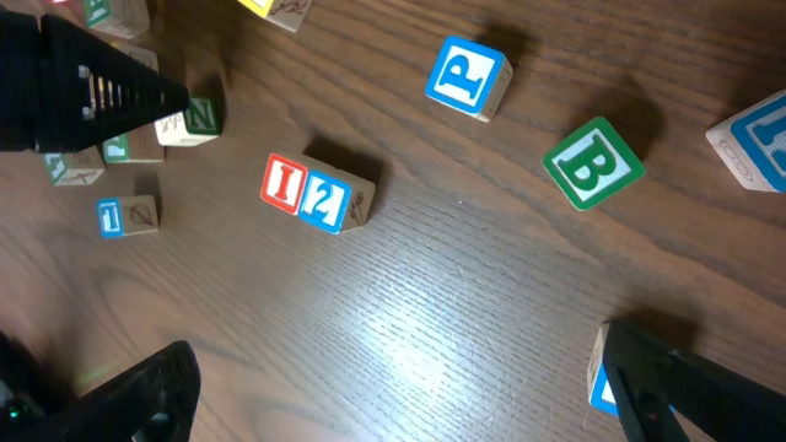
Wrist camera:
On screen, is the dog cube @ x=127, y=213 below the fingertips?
Nope.
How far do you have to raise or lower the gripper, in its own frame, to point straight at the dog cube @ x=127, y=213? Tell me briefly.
You'd move 0.054 meters down.
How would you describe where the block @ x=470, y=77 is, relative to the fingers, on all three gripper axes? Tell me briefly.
I'd say 0.037 meters right, 0.054 meters up and 0.122 meters forward.
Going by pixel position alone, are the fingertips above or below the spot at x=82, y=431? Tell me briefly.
The fingertips appear above the spot at x=82, y=431 in the photo.
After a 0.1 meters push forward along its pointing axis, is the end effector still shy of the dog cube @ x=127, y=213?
Yep.
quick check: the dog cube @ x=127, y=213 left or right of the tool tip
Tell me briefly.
That's left.
